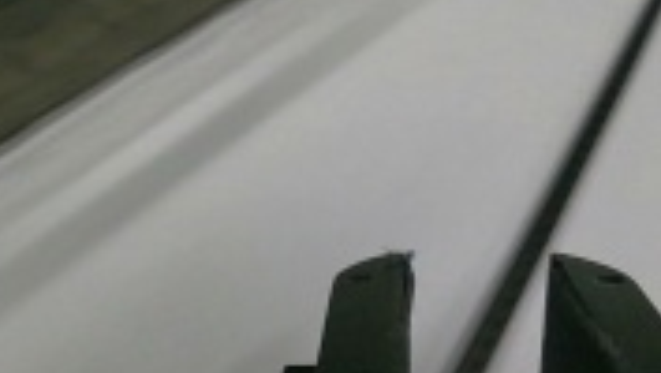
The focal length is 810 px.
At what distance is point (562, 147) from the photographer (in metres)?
0.184

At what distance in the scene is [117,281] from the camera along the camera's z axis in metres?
0.158

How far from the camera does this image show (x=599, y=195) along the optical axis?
0.577 ft

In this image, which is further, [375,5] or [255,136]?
[375,5]

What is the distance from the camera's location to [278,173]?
176 millimetres

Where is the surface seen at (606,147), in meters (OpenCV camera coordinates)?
(0.064, -0.009, 0.185)

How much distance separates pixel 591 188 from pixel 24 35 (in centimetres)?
12.0

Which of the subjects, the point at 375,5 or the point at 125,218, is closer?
the point at 125,218

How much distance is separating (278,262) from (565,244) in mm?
60

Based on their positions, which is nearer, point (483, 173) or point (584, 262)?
point (584, 262)

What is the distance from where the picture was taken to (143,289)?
15.7cm

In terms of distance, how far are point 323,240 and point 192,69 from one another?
5.6 centimetres

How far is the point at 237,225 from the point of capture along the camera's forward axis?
0.167 metres

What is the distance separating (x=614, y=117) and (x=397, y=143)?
0.054 m

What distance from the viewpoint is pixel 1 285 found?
0.513 ft

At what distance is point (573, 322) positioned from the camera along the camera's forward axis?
8.6 cm

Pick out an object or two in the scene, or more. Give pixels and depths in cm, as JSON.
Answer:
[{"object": "thin black chopstick", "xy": [550, 225], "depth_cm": 17.0}]

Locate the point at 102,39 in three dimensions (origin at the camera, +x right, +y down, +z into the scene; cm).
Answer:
(-4.7, -3.0, 17.8)
